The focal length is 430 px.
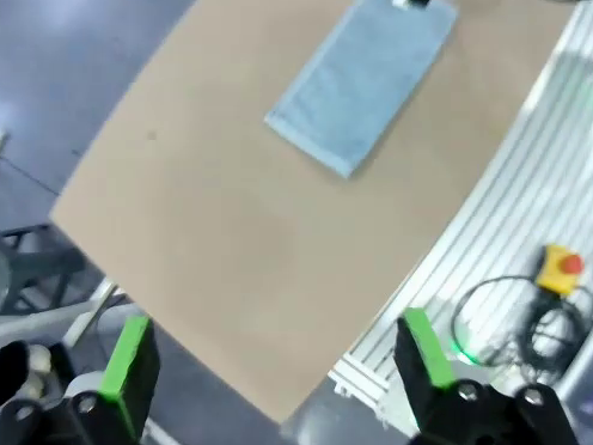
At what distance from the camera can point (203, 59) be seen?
2.399ft

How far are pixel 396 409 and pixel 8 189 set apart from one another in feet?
6.564

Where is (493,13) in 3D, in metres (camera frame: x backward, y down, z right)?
(-0.650, -0.363, 0.352)

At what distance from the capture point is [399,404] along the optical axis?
0.786 meters

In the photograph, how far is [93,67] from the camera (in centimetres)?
175.4

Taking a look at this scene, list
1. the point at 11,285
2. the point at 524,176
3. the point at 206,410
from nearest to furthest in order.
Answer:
the point at 524,176 → the point at 11,285 → the point at 206,410

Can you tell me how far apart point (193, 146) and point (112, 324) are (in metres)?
1.291

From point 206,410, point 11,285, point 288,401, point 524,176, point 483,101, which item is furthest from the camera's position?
point 206,410

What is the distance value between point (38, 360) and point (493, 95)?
1.914m

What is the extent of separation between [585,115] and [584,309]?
40.0cm

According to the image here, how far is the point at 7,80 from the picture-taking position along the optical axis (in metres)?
1.846

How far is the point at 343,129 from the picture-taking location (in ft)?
2.268

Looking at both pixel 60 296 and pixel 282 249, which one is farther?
pixel 60 296

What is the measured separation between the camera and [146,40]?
5.624 feet

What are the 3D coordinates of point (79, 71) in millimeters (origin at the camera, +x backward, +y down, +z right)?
(-1768, -703, -1013)

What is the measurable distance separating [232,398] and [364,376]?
1001mm

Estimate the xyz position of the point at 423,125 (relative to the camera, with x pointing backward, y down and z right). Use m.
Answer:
(-0.671, -0.156, 0.207)

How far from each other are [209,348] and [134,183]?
1.064 ft

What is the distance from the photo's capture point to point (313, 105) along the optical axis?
699 millimetres

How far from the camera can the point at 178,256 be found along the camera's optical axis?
2.404ft

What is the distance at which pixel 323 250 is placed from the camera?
0.695m

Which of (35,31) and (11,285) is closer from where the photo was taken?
(11,285)

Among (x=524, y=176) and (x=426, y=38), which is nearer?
(x=426, y=38)
